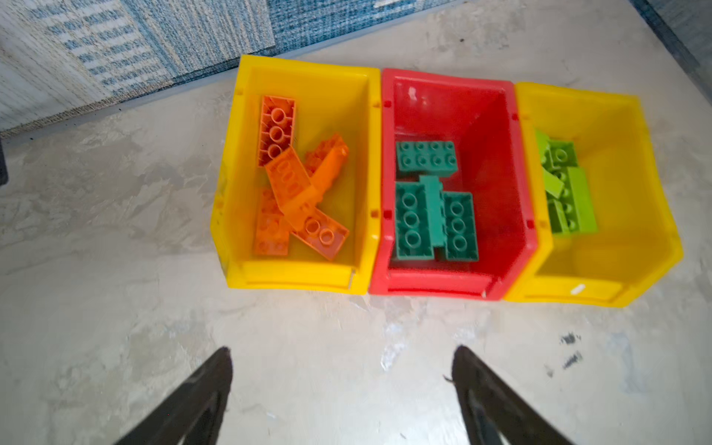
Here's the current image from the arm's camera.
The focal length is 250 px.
Q: Scanning the gripper left-to-right across the camera view, does it line up with the green brick seen at (461, 246) after or before crossing where it is now?
A: after
Q: If you number the objects in this photo along a horizontal line so that the green brick seen at (461, 246) gets a larger number than the orange lego seen at (322, 234), do you start counting from the left or right?
A: left
